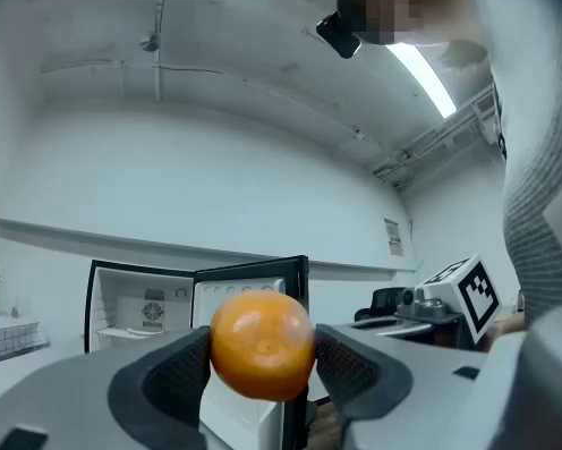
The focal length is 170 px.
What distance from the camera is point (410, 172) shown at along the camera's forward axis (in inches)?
102.90

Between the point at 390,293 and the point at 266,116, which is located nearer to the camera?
the point at 390,293

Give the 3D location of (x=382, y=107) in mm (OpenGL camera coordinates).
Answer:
(1316, 1516, -1845)

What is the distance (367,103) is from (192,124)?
2.064 m

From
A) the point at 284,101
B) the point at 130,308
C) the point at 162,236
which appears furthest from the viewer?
the point at 284,101

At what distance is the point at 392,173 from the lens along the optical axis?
105.99 inches

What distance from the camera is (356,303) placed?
1700mm

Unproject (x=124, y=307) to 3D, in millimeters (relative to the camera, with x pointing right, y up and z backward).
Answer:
(-684, -355, -514)

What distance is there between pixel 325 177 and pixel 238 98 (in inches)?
53.45

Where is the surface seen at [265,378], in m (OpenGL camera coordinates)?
(-0.006, -0.073, -0.063)

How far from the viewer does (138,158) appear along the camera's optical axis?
1.134m

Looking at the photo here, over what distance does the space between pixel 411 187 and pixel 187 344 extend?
12.337ft

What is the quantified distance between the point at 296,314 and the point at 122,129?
2.080 meters

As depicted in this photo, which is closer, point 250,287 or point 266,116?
point 250,287

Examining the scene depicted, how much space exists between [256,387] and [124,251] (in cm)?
142.3

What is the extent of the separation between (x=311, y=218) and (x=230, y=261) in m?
0.883

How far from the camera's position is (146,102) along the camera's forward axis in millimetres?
1351

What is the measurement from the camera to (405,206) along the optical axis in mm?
2907

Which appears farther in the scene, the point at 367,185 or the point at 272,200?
the point at 367,185

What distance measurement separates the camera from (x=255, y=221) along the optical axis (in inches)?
55.43

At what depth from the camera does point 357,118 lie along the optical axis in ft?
6.682

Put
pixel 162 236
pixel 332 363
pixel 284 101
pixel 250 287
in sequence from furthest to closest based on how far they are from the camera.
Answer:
pixel 284 101
pixel 162 236
pixel 250 287
pixel 332 363

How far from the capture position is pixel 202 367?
0.207 ft
